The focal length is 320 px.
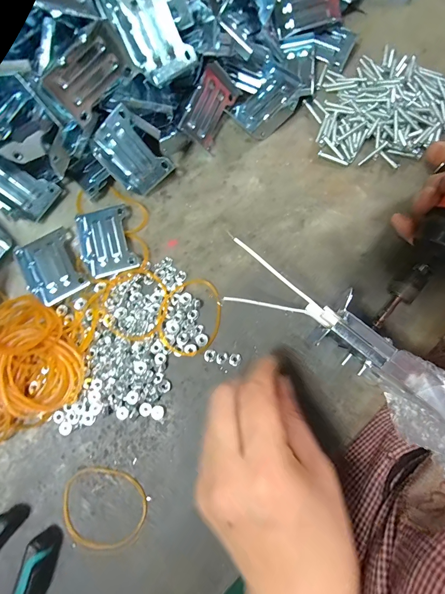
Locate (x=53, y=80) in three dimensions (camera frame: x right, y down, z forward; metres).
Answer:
(-0.110, -0.140, 0.205)

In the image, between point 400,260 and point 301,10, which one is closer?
point 400,260

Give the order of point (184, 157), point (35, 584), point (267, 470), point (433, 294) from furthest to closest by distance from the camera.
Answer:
1. point (184, 157)
2. point (433, 294)
3. point (35, 584)
4. point (267, 470)

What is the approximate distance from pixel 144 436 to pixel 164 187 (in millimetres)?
201

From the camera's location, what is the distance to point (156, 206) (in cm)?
26.9

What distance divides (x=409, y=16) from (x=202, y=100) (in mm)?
230

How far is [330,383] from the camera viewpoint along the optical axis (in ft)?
0.77

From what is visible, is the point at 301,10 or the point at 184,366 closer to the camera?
the point at 184,366

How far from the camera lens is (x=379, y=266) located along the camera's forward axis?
0.828 feet

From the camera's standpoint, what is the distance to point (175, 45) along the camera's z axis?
8.65 inches

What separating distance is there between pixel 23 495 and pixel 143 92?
1.002 feet

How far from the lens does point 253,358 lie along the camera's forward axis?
0.779 feet

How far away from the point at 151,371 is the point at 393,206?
236 mm

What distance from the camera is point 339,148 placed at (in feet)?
0.89

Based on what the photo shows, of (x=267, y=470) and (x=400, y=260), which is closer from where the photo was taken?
(x=267, y=470)

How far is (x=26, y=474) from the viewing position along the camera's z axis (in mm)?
225

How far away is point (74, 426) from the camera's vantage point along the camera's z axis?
22.7cm

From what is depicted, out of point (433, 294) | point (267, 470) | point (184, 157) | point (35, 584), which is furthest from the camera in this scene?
point (184, 157)

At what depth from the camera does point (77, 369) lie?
0.23 meters

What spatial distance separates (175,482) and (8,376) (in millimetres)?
141

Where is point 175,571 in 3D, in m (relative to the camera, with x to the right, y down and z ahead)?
(-0.031, 0.181, 0.208)

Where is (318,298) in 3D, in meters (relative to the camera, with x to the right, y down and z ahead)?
(0.075, 0.001, 0.245)

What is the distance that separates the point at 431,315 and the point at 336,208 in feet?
0.36
